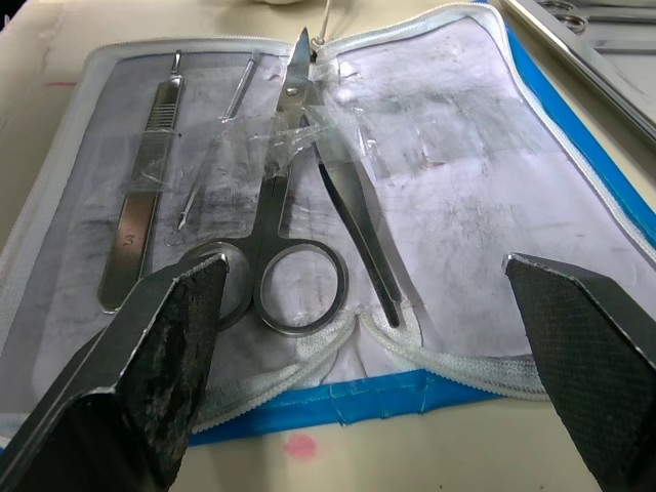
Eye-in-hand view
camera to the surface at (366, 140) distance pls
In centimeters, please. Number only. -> 12.7
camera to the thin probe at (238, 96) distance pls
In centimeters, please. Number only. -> 13.9
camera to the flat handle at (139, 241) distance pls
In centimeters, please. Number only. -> 10.3
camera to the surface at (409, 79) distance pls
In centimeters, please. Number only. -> 15.2
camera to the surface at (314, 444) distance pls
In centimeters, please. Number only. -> 7.8
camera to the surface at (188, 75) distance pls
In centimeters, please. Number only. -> 15.0
